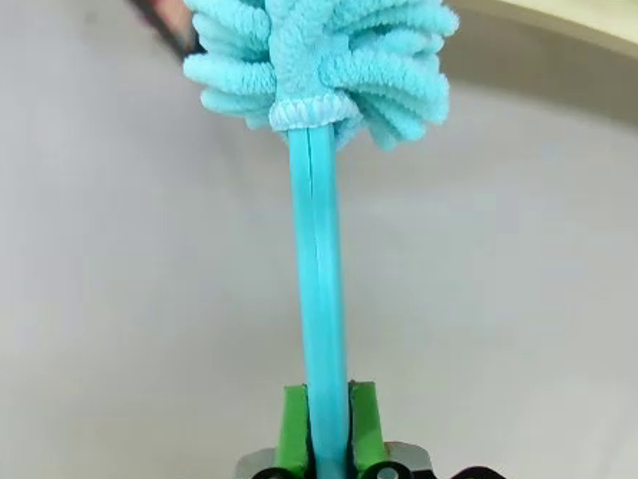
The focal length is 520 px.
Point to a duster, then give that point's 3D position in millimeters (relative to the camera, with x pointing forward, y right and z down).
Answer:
[319, 15], at (108, 0, -50)

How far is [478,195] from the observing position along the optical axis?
13.22 inches

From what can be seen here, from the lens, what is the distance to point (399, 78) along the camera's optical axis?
0.115 metres

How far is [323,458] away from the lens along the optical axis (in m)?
0.122

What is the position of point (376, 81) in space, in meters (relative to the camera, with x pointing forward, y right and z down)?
(0.114, 0.013, -0.036)

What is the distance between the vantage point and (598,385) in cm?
34.2

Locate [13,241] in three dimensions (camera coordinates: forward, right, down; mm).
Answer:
(328, -218, -1)

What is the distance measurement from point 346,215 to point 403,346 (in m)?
0.094

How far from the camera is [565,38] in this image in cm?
33.5

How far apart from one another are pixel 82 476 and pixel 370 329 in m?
0.244

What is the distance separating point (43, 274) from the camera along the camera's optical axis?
0.330 metres

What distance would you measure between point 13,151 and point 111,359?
0.166 m

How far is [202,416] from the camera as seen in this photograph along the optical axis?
336 millimetres

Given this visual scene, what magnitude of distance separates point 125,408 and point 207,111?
8.35 inches

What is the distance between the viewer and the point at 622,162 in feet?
1.109
